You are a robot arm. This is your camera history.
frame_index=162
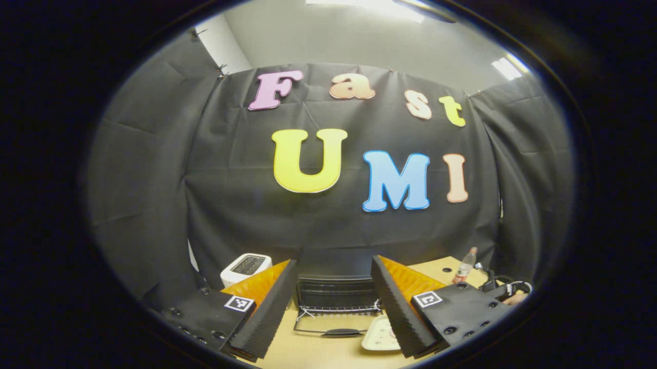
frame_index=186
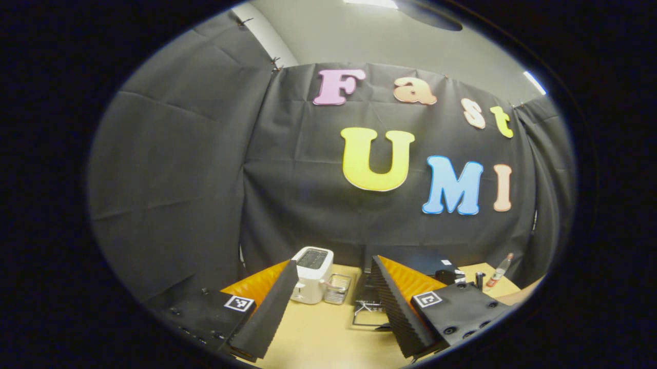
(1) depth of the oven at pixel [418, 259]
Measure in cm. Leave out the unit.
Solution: 46.5
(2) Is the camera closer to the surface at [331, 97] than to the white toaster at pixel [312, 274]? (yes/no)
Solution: no
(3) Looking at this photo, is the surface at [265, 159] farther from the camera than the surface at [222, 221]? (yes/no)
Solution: yes
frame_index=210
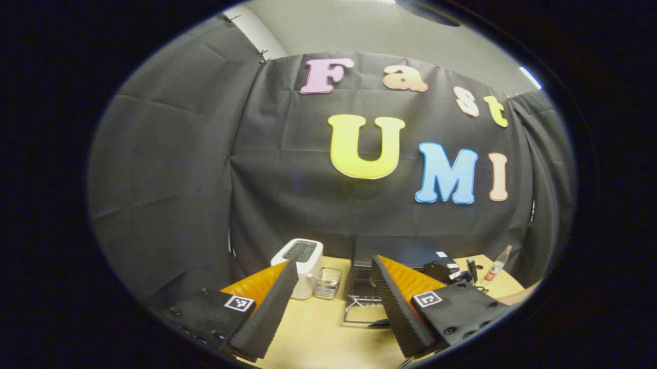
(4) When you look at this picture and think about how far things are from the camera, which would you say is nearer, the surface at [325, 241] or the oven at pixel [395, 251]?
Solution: oven at pixel [395, 251]
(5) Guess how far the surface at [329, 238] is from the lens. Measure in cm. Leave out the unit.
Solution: 75.3
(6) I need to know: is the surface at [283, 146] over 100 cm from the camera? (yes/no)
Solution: no
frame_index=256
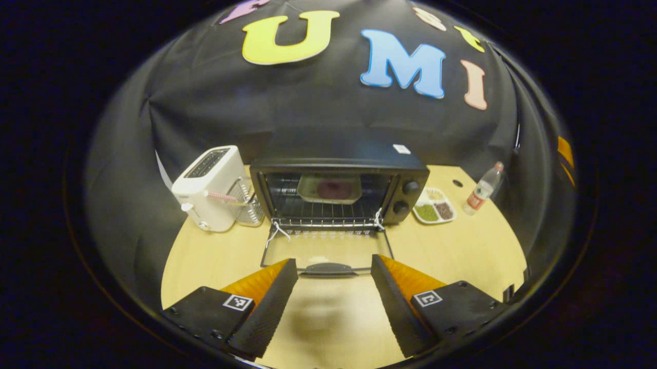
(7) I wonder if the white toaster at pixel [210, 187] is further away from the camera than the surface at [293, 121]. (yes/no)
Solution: no
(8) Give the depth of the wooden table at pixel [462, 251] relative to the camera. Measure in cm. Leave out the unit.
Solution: 30.1
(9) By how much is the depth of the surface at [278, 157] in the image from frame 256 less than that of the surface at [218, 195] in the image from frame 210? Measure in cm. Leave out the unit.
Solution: 34.4
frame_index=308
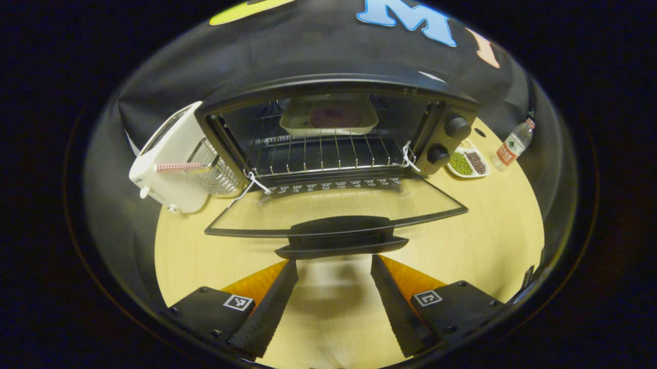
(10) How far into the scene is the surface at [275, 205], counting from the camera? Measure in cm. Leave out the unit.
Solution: 25.6
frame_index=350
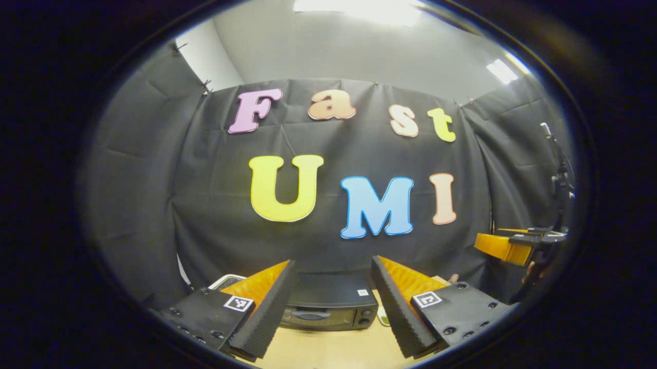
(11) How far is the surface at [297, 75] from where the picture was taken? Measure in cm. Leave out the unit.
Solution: 170.2
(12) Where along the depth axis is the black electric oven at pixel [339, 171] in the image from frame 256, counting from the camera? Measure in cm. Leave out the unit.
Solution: 28.1
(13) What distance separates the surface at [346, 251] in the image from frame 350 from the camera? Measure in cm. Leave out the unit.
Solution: 72.5
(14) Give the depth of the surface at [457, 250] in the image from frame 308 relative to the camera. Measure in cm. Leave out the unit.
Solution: 19.5
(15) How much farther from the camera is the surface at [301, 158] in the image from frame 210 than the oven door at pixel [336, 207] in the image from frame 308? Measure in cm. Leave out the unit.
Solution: 49.0
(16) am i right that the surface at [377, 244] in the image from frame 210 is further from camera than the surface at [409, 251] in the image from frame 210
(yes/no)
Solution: yes
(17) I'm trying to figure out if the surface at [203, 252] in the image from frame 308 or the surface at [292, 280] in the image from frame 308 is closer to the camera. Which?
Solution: surface at [292, 280] in the image from frame 308
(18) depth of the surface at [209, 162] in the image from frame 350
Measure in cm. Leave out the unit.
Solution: 70.4
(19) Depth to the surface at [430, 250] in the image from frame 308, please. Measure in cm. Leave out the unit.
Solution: 20.3
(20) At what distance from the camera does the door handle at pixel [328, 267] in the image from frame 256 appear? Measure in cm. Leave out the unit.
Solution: 29.3
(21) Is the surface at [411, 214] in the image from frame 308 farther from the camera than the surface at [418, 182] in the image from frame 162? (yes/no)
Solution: no
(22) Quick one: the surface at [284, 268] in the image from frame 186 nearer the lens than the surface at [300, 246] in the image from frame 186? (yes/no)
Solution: yes
